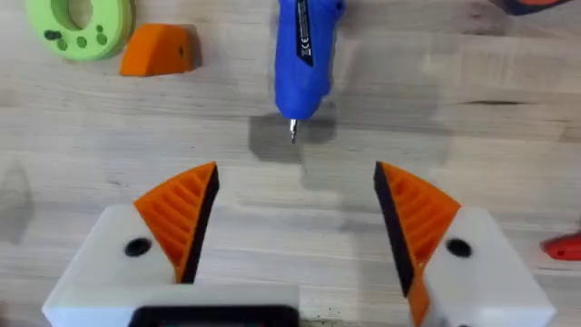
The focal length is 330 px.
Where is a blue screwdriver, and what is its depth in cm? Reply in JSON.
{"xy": [310, 17], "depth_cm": 25.7}
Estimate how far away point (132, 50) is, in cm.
23.9
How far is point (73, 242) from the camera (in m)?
0.382
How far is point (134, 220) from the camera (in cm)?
13.0
